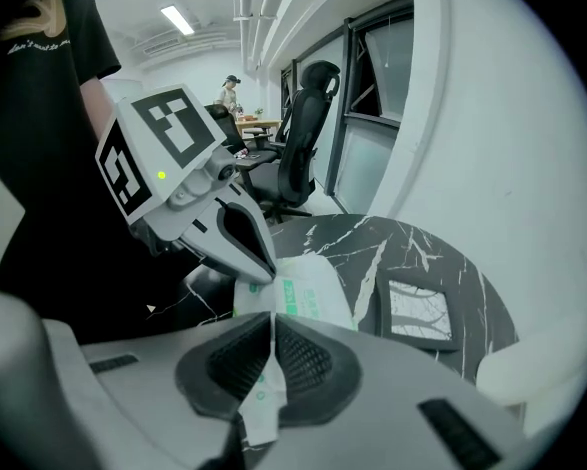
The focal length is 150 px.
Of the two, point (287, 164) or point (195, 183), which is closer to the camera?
point (195, 183)

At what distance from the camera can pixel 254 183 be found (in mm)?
969

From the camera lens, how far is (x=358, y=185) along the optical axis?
123.7cm

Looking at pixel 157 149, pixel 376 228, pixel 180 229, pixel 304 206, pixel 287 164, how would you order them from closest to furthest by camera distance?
pixel 157 149
pixel 180 229
pixel 376 228
pixel 287 164
pixel 304 206

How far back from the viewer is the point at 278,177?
2.745 ft

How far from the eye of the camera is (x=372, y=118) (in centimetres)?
82.6

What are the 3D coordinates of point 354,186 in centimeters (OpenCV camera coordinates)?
(55.2, -43.6, 129.1)

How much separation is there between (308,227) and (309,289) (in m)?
0.17

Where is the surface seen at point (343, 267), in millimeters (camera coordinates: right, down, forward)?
(83, 53, 239)

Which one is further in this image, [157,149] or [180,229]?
[180,229]

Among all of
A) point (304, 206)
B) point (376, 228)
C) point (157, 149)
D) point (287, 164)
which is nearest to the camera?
point (157, 149)

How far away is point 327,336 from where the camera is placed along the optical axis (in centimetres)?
6.9

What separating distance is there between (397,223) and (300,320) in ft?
1.21

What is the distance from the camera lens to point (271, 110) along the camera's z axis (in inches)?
105.98

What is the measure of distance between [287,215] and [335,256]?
3.799 ft

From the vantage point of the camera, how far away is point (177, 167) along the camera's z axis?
2.83 inches

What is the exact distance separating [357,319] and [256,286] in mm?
142

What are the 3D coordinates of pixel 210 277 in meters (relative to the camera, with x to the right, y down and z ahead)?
(-0.125, 0.064, 0.202)

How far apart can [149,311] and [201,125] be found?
24.5 cm

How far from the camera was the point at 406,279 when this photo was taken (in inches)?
8.52

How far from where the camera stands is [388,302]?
18.4 cm

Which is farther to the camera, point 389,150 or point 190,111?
point 389,150

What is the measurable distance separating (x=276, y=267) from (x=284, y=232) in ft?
0.41
